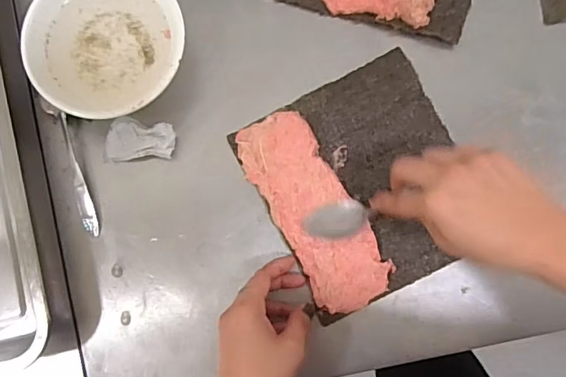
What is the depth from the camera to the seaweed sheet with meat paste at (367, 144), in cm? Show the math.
Edges: (346, 74), (435, 272)
Physical span parallel to the image plane ≈ 20.0 cm
Span in the image = √((435 - 346)² + (272 - 74)²) = 217 px
Focal length ≈ 480 px
Depth = focal length × physical span / span in the image = 480 × 20.0 / 217 = 44.2 cm
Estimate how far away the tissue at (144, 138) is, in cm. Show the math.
Edges: (105, 140), (176, 137)
Physical span parallel to the image plane ≈ 6.8 cm
Span in the image = √((176 - 105)² + (140 - 137)²) = 71 px
Depth = focal length × physical span / span in the image = 480 × 6.8 / 71 = 46.0 cm
